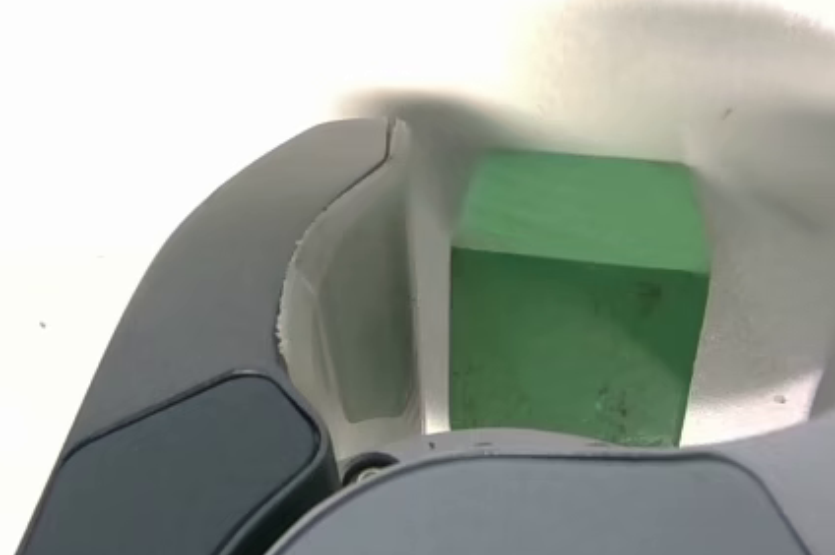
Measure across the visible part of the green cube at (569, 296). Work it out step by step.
Physical span ≈ 3.6 cm
Endpoints: (451, 286), (704, 309)
Apparent span = √((704 - 451)² + (309 - 286)²) = 254 px
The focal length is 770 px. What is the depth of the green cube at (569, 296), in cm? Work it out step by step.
Distance from the camera = focal length · physical span / apparent span = 770 · 3.6 / 254 = 10.9 cm
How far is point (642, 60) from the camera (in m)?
0.14
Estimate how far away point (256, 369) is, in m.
0.07
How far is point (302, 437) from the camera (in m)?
0.07
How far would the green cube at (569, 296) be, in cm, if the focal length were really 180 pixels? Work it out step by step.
Distance from the camera = focal length · physical span / apparent span = 180 · 3.6 / 254 = 2.6 cm
